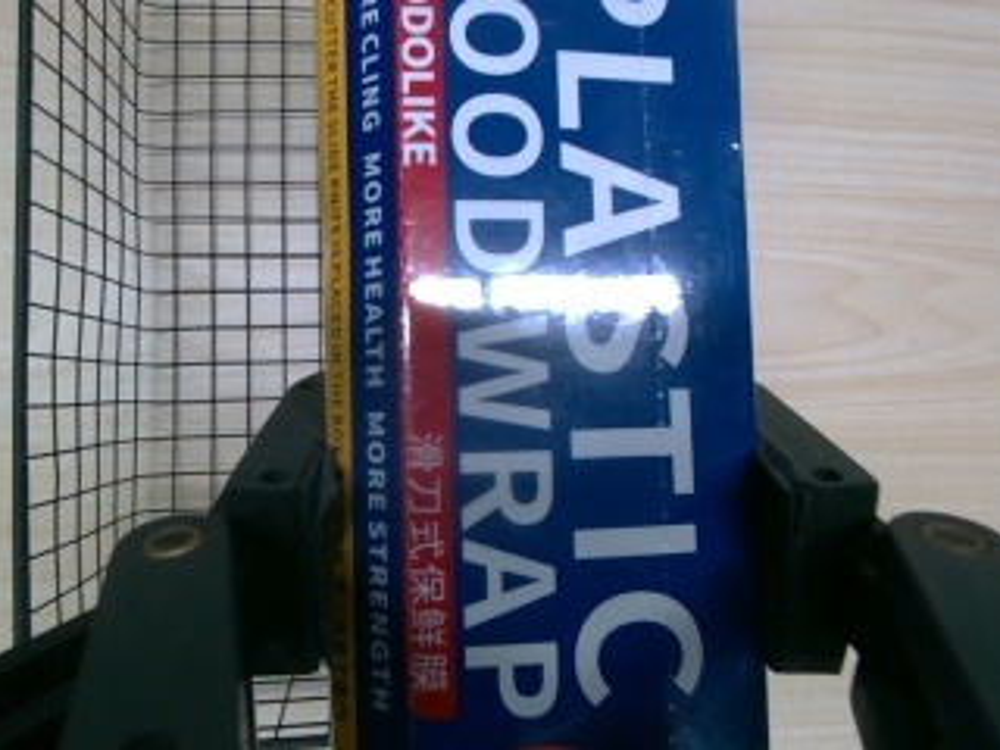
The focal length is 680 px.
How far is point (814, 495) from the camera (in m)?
0.07
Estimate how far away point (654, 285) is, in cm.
7.7
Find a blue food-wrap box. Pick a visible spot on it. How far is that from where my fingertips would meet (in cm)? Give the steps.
Where the fingertips would meet: at (514, 420), depth ≈ 11.4 cm
Blue food-wrap box: at (535, 298), depth ≈ 7.5 cm
Forward = object depth − fingertip depth = 7.5 − 11.4 = -3.9 cm
Right of the fingertips ≈ -0.1 cm
Down from the fingertips ≈ -1.6 cm
Total distance = √(forward² + right² + down²) = √((-3.9)² + (-0.1)² + (-1.6)²) = 4.2 cm
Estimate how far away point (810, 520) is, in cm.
7.0
